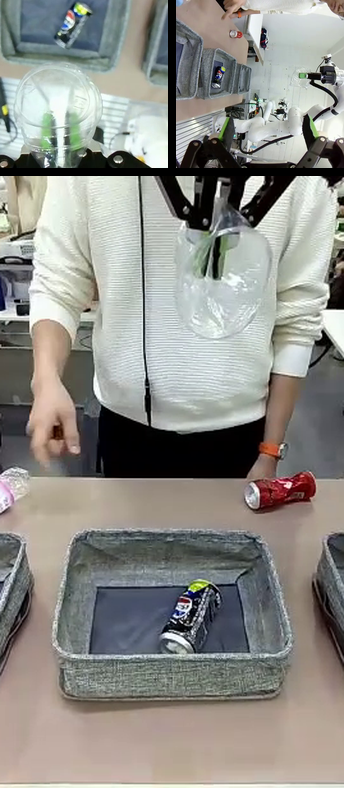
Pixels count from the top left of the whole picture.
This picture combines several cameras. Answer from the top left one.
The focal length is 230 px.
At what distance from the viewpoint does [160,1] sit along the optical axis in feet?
1.630

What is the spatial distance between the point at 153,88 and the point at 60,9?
0.349 metres

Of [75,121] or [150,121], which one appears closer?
[75,121]

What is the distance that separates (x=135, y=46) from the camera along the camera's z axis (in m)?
0.598

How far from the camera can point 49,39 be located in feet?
1.906

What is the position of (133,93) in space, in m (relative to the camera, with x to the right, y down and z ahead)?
(0.148, 0.029, 0.672)

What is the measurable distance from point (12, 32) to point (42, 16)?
8.7 centimetres

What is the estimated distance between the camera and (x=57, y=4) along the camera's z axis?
534 millimetres

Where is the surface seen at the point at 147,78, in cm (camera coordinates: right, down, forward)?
(15.8, -1.2, 55.5)

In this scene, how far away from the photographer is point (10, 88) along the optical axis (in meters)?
0.829

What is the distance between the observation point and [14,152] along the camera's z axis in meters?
0.999

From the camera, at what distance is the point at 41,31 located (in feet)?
1.864

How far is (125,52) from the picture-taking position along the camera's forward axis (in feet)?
1.992

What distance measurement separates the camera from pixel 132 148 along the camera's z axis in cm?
87.4

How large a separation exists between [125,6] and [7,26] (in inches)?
11.18

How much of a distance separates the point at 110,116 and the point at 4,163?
0.820 m

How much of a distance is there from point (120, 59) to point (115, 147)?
1.468 feet

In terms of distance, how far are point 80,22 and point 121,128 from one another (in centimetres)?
53.4

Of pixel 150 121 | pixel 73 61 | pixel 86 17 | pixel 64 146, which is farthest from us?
pixel 150 121

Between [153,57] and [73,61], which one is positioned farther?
[73,61]

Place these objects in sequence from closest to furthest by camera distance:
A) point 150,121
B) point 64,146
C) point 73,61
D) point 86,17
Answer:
1. point 64,146
2. point 86,17
3. point 73,61
4. point 150,121

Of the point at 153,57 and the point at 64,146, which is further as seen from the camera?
the point at 153,57

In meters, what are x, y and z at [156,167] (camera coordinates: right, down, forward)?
(0.232, 0.260, 0.664)
